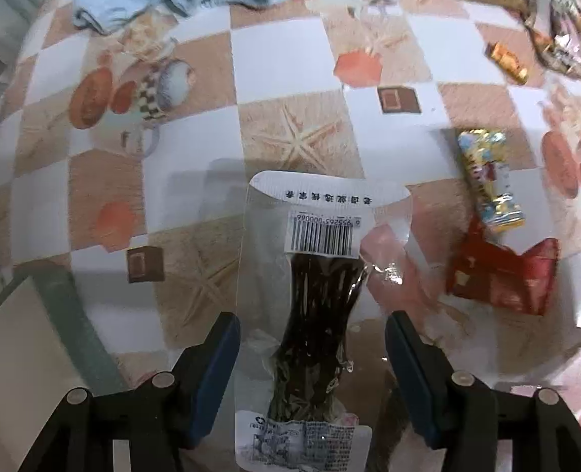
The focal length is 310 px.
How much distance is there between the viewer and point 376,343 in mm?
152

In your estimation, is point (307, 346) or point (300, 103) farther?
point (300, 103)

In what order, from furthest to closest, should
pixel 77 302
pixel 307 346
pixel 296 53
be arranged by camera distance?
pixel 296 53 > pixel 77 302 > pixel 307 346

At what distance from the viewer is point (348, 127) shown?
6.53 inches

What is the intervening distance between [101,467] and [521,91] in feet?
0.971

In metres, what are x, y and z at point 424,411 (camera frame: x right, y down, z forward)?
(0.034, 0.046, 0.067)

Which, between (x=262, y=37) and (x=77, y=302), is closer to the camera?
(x=77, y=302)

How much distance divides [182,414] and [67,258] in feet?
0.509

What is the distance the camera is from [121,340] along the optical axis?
6.17 inches

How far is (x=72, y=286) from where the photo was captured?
0.157 metres

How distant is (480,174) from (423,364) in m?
0.124

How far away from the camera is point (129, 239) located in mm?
164

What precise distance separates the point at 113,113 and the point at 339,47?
15.5 cm

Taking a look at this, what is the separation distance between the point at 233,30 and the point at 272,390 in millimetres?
216

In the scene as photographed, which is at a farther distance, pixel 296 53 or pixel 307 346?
pixel 296 53

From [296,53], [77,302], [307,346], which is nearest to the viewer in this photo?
[307,346]

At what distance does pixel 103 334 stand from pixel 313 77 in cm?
20.0

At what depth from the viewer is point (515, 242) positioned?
155 mm

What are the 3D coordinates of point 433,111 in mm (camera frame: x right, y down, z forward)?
(86, -77, 166)

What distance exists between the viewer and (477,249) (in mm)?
139

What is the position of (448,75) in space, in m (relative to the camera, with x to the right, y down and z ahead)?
(0.103, -0.108, 0.168)

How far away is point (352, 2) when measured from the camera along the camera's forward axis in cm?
17.8

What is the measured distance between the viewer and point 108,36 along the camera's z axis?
183 mm
